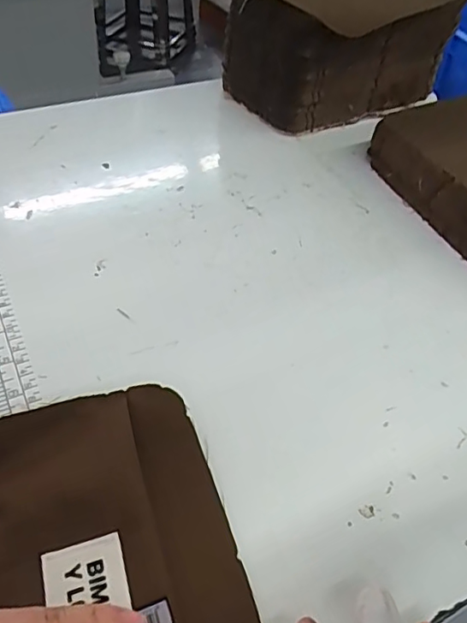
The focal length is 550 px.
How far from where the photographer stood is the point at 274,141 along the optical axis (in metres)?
0.514

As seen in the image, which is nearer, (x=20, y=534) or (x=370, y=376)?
(x=20, y=534)

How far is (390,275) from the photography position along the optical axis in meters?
0.401

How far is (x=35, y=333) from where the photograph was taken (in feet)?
1.111

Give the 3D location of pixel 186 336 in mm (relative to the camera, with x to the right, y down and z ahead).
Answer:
(-30, 16, 343)

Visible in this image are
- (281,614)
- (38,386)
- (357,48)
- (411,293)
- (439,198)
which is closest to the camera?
(281,614)

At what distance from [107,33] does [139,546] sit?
2.460m

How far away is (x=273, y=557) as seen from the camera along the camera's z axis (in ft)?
0.846

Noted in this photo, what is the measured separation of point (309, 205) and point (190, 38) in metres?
2.104

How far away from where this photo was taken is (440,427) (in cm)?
31.5

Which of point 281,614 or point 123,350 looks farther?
point 123,350

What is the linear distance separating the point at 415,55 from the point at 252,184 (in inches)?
8.18

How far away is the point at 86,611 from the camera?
224mm

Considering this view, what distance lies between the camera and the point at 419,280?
0.400m

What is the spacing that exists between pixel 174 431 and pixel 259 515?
5.9 cm

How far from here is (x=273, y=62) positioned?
19.51 inches

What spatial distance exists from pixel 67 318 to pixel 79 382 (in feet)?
0.166

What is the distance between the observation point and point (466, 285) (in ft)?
1.307

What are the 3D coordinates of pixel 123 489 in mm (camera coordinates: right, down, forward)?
(-52, 84, 263)

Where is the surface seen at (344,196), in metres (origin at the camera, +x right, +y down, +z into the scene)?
(0.092, -0.096, 0.461)

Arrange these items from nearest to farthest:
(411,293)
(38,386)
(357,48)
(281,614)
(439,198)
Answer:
(281,614) < (38,386) < (411,293) < (439,198) < (357,48)

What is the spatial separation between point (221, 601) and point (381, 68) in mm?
460

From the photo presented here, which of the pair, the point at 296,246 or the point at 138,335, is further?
the point at 296,246
